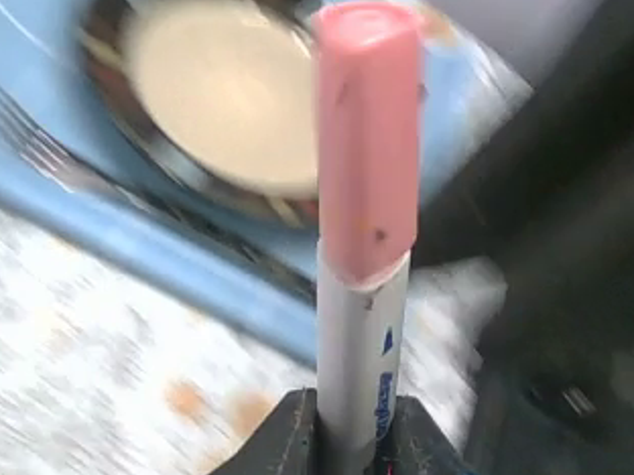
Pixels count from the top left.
To be horizontally centred in the wrist-camera photo, does the fork at pixel column 13, row 122 need to move right or left?
=> right
Is the pink cap at pixel column 368, row 41 narrow enough for the robot's fingers, which open to 0.03 meters? Answer yes or no.
=> yes
Which way must the pink cap at pixel column 368, row 41 move to reach the fork at pixel column 13, row 122, left or right?
=> left
The fork at pixel column 13, row 122 stays put while the pink cap at pixel column 368, row 41 is moved to it. Is that move closer to the camera or farther from the camera?
=> farther
